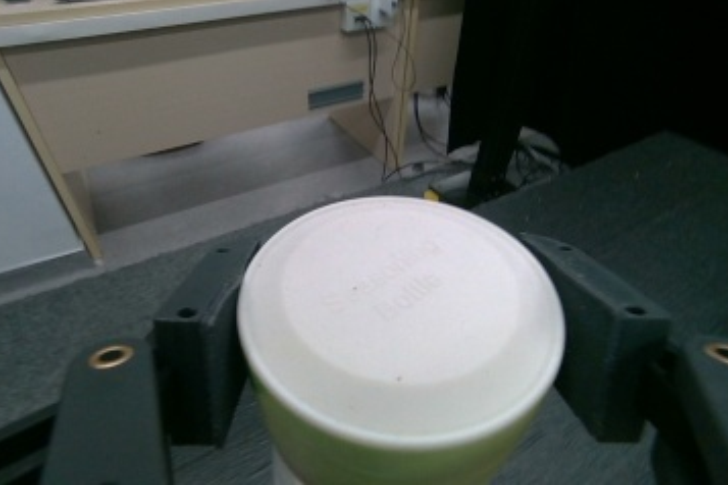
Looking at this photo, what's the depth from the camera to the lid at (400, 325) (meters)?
about 0.073 m
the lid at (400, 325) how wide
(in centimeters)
about 5.5 cm
